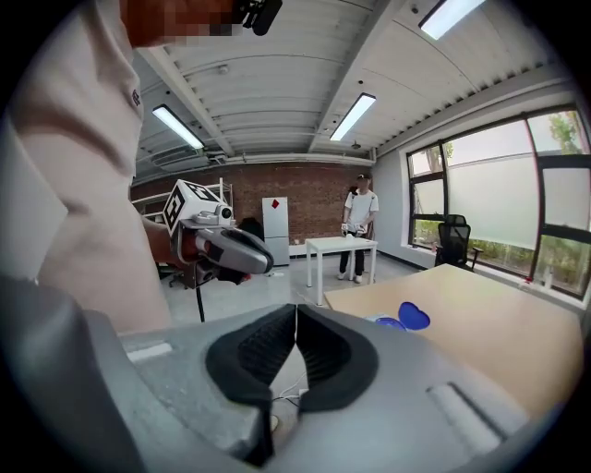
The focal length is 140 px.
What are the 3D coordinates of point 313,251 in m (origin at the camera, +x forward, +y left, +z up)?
(4.099, -0.497, -0.469)

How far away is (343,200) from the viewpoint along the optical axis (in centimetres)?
400.2

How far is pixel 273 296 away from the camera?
2113 mm

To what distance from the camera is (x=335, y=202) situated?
398.1 centimetres

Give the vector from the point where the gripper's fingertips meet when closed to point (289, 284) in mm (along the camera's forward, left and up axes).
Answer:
(2395, 128, -840)

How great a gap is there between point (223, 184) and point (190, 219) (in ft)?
11.858

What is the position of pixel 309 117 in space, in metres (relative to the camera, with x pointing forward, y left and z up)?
(2.256, -0.257, 2.334)

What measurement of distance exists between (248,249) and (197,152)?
3875mm

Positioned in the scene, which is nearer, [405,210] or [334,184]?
[405,210]

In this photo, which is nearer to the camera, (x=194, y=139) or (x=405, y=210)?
(x=194, y=139)

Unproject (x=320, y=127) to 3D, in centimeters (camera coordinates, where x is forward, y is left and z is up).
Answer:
(229.2, -47.0, 213.0)

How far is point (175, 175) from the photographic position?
10.699 feet

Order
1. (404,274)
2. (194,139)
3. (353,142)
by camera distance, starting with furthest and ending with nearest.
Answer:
1. (353,142)
2. (404,274)
3. (194,139)

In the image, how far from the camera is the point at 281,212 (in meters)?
3.160

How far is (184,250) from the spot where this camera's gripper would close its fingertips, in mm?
163

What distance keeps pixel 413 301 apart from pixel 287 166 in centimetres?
395.5

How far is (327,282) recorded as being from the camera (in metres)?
2.478

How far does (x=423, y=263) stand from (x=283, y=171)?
4.207m

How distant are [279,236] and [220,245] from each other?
122.40 inches

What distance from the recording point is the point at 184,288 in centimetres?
216.7

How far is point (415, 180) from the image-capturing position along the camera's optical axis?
2.751 m

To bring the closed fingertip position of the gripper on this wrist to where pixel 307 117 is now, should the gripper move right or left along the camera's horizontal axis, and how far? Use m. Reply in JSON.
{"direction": "right", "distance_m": 0.209}

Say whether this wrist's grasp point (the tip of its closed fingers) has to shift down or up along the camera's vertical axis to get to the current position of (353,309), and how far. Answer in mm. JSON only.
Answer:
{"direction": "down", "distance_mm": 255}

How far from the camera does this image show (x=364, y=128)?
2.515 m

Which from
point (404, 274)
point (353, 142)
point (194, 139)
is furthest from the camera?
point (353, 142)

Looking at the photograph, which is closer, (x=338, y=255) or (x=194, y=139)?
(x=194, y=139)

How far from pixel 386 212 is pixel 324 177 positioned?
206.1 cm
